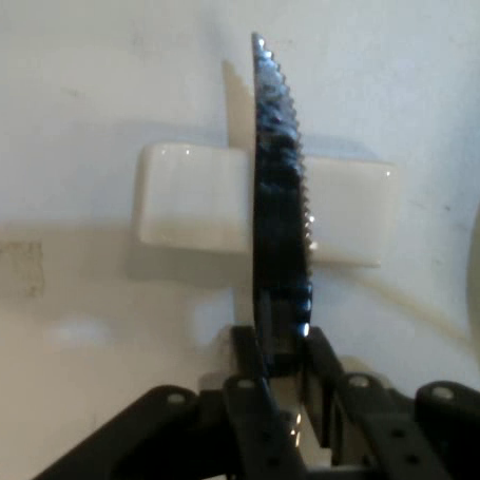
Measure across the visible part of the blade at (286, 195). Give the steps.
Actual size ≈ 1.4 cm
Edge pixels: (254, 195), (304, 195)
Size in the image = 304 − 254 = 50 px
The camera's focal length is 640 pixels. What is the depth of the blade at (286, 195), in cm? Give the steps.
Depth = focal length × actual size ÷ size in the image = 640 × 1.4 ÷ 50 = 17.9 cm
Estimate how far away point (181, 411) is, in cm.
13.0
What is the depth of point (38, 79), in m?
0.203
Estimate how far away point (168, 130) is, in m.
0.203
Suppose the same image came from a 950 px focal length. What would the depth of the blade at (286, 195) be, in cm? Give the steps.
Depth = focal length × actual size ÷ size in the image = 950 × 1.4 ÷ 50 = 26.6 cm
